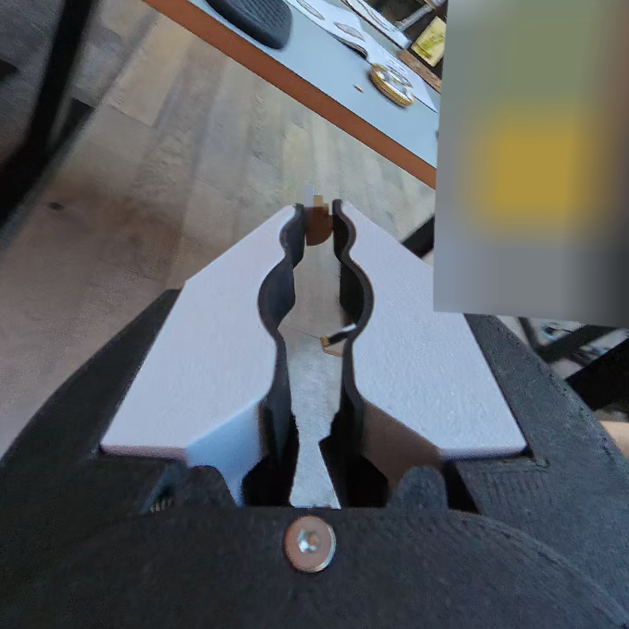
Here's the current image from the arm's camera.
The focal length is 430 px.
- How far into the scene is the point at (178, 64), counting from the camera? Measure in mm. Format: JSON
- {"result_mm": 1653}
- Distance from camera: which is greater, the point at (214, 460) or the point at (176, 311)? Format: JSON
- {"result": "point at (176, 311)"}
- Based on this photo, what's the distance between the point at (125, 226) and the point at (311, 210)? Measure in mm. Format: JSON
- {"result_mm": 1107}
- Please tell me the depth of the point at (311, 210) as seen from the camera. Measure in mm. Format: JSON
- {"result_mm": 135}
- Given the point at (125, 226) and the point at (234, 192), return the one closer to the camera. Format: JSON
- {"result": "point at (125, 226)"}
- How far from the camera would you say the point at (254, 354) is? Measure in mm. Format: JSON
- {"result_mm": 82}
